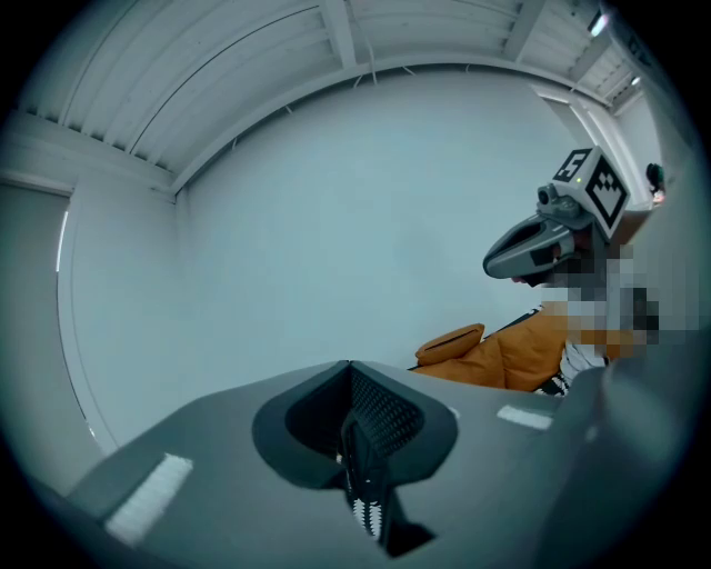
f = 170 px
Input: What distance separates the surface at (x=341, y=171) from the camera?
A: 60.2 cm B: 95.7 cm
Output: B
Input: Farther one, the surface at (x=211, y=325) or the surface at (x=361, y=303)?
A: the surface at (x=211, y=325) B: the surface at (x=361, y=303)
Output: A
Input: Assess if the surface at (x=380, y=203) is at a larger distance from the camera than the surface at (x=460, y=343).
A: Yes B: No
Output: A
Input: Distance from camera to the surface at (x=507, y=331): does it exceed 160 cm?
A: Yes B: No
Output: B
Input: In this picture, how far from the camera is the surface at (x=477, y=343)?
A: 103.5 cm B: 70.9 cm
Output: B
